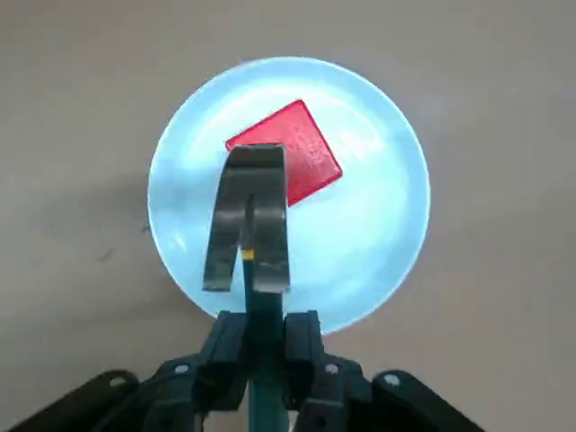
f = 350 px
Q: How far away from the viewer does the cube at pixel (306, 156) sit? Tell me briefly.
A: 190 mm, roughly.
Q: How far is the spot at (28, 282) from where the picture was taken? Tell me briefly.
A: Roughly 245 mm.
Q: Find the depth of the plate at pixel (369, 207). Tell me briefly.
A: Approximately 246 mm.
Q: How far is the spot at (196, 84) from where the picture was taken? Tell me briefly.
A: It's 234 mm away.
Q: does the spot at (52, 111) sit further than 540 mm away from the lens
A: no
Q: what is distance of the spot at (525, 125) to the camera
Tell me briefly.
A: The depth is 249 mm.
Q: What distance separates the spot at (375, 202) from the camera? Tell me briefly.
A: That's 245 mm.
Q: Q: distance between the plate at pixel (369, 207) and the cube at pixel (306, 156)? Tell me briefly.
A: 78 mm
